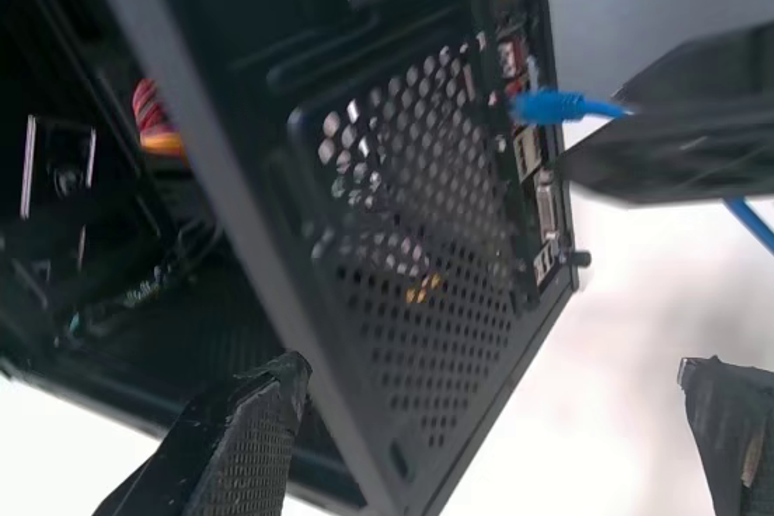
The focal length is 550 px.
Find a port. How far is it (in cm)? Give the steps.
Pixel: (527, 153)
Endpoints: (523, 130), (531, 173)
Apparent span = sqrt((531 - 523)**2 + (173 - 130)**2) = 44 px
Real span ~ 2.0 cm
Depth = focal length * real span / apparent span = 550 * 2.0 / 44 = 25.0 cm
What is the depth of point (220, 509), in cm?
6.6
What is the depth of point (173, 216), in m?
0.42
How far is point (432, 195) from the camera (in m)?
0.19
